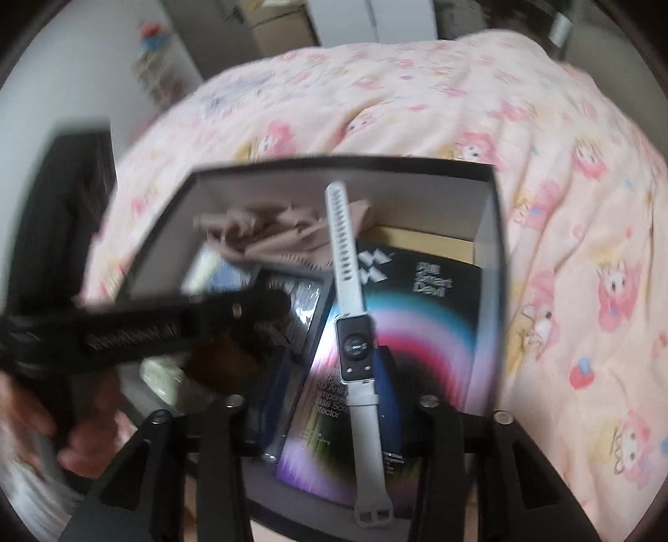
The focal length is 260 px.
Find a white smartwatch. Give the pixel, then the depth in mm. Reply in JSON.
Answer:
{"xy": [355, 346], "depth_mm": 125}

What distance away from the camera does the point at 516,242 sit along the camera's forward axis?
0.186m

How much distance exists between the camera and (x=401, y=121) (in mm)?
281

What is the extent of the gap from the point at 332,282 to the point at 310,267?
2.0 centimetres

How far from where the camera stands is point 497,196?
0.127 m

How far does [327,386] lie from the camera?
149mm

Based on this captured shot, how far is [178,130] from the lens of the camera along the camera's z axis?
553 millimetres

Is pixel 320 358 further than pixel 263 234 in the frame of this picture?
No

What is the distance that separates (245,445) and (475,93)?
1.720ft

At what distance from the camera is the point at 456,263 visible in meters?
0.166

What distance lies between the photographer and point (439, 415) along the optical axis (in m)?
0.069

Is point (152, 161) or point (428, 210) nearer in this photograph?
point (428, 210)

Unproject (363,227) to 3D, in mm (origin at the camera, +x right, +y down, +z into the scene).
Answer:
(24, -43, 188)

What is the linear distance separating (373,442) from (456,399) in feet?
0.204

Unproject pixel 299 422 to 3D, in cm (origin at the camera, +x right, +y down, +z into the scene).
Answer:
(-2.0, 8.4, 14.2)

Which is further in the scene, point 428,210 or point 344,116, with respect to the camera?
point 344,116

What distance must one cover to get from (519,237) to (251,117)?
0.572 m

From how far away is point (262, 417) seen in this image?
0.076 metres
